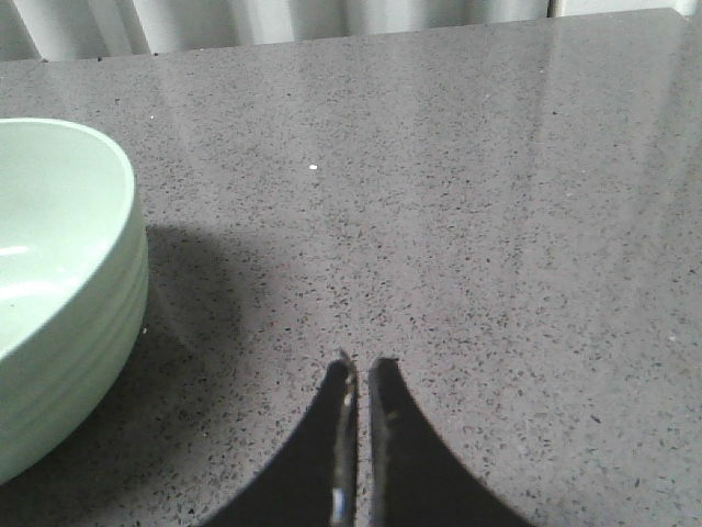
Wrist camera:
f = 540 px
> What depth would a depth sensor at the camera report for point (217,141)? Tell me briefly.
About 17.1 inches from the camera.
> What depth would a depth sensor at the camera report for point (600,352)? Tell me briefly.
About 9.9 inches from the camera.
> What depth would a depth sensor at the camera report for point (80,64)? Tell me briefly.
About 23.0 inches from the camera.
> What depth would a depth sensor at the camera report for point (317,381)? Tell me briefly.
About 10.0 inches from the camera.
> What depth would a depth sensor at the camera report for point (65,322)? Tell me briefly.
About 6.7 inches from the camera.
> What depth would a depth sensor at the camera report for point (182,373)? Tell me briefly.
About 10.4 inches from the camera.
> Depth of point (478,320) from the viewer? Tell me briefly.
Approximately 10.7 inches.
> Find the distance between point (600,352) and point (182,373). Tell me briefly.
Somewhere around 7.8 inches.
